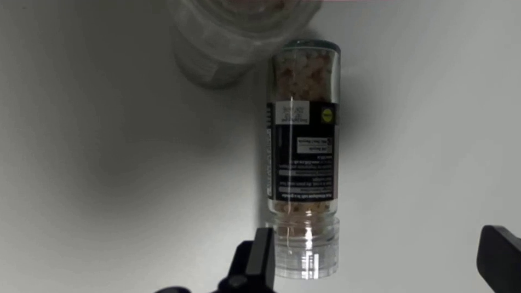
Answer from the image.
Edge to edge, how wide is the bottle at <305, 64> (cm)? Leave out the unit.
3.9
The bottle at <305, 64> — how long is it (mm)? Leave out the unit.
131
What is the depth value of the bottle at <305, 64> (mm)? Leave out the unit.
201
